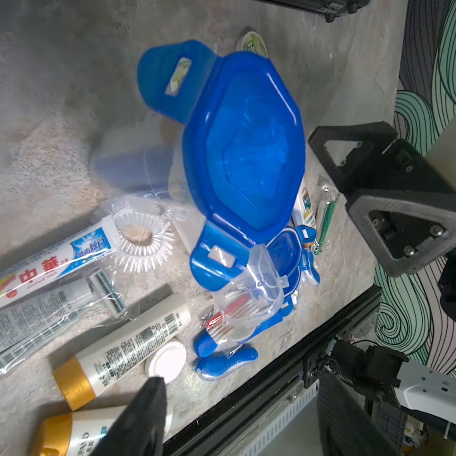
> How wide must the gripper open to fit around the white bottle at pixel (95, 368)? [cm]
About 3.7 cm.
